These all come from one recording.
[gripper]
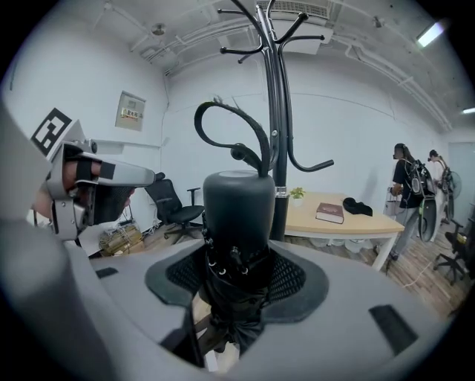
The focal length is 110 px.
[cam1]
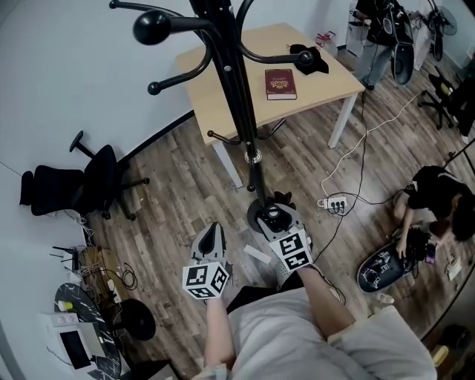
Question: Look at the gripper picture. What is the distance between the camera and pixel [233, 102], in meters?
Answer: It's about 1.399 m away.

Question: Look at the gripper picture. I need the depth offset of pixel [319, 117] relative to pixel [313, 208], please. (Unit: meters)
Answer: Approximately 0.437 m.

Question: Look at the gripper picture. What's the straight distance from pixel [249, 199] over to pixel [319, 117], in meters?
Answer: About 1.817 m.

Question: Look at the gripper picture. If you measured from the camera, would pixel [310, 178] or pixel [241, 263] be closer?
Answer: Should be pixel [241, 263].

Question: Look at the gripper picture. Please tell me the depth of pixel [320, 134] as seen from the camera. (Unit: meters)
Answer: The depth is 1.203 m.

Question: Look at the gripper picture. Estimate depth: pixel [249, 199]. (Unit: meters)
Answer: It's about 0.077 m away.

